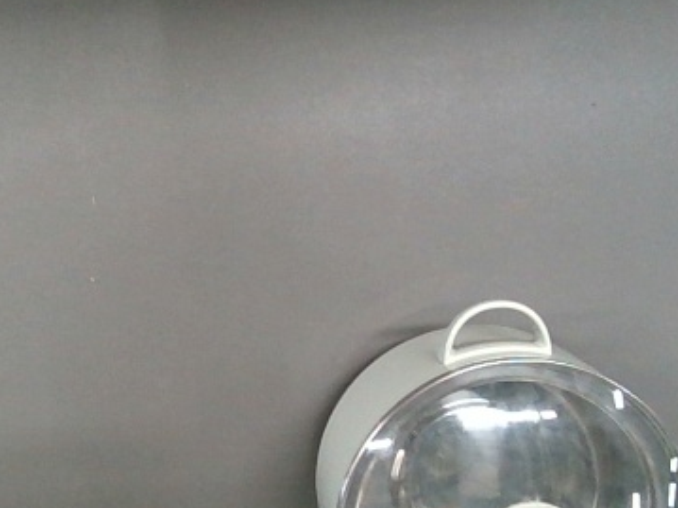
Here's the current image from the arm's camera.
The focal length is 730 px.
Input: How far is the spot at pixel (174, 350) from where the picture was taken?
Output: 58.7 centimeters
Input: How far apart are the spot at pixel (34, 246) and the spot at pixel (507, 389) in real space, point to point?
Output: 38.6 centimeters
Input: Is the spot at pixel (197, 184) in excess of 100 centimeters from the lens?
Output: no
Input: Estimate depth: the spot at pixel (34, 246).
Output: 56.7 centimeters
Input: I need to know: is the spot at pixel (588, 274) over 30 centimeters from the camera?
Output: yes
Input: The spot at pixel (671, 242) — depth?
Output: 63.2 centimeters
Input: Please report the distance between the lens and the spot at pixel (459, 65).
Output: 60.1 centimeters
